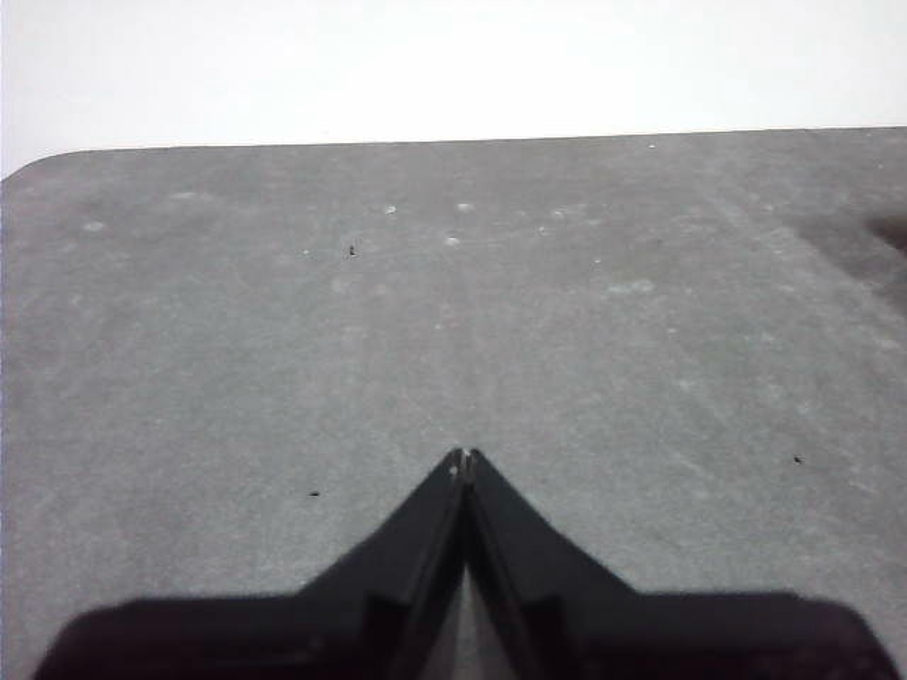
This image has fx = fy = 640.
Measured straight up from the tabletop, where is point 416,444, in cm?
0.0 cm
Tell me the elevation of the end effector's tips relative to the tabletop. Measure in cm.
11.3 cm
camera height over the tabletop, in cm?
20.9 cm
